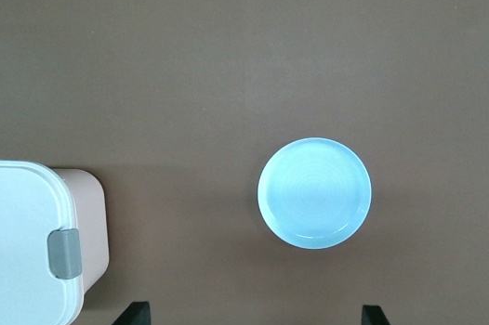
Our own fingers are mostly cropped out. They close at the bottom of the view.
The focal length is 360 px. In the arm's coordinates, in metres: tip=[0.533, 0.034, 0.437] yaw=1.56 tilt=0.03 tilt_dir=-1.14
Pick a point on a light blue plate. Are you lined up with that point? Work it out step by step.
Light blue plate: at (314, 192)
Spot straight below the gripper: (281, 184)
Offset right in the image ~ 0.055 m
Offset up in the image ~ -0.014 m
Image right, in the arm's axes = (cos(yaw), sin(yaw)) = (cos(1.56), sin(1.56)) = (0.011, 1.000)
Image up, in the arm's axes = (-sin(yaw), cos(yaw)) = (-1.000, 0.011)
Move = offset right * image right + offset up * image up = 0.055 * (0.011, 1.000) + (-0.014) * (-1.000, 0.011) = (0.015, 0.055) m
Target = tip + move = (0.533, 0.034) + (0.015, 0.055) = (0.548, 0.089) m
Distance to move = sqrt(0.015**2 + 0.055**2) = 0.057 m
Lined up (within 0.02 m)? 0.057 >= 0.02, so no
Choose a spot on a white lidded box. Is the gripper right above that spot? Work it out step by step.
White lidded box: at (19, 247)
Spot straight below the gripper: (281, 184)
Offset right in the image ~ -0.336 m
Offset up in the image ~ -0.060 m
Image right, in the arm's axes = (cos(yaw), sin(yaw)) = (cos(1.56), sin(1.56)) = (0.011, 1.000)
Image up, in the arm's axes = (-sin(yaw), cos(yaw)) = (-1.000, 0.011)
Move = offset right * image right + offset up * image up = -0.336 * (0.011, 1.000) + (-0.060) * (-1.000, 0.011) = (0.056, -0.337) m
Target = tip + move = (0.533, 0.034) + (0.056, -0.337) = (0.589, -0.303) m
Distance to move = sqrt(0.056**2 + (-0.337)**2) = 0.342 m
Lined up (within 0.02 m)? 0.342 >= 0.02, so no
